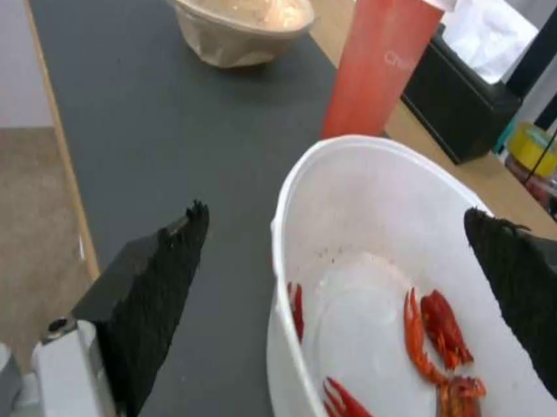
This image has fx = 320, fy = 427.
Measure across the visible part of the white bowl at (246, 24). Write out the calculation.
True span ~ 16.5 cm
Edges: (180, 24), (310, 24)
Span in pixels = 310 - 180 = 130 px
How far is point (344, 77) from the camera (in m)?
0.315
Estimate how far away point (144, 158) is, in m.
0.293
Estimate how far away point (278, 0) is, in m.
0.474
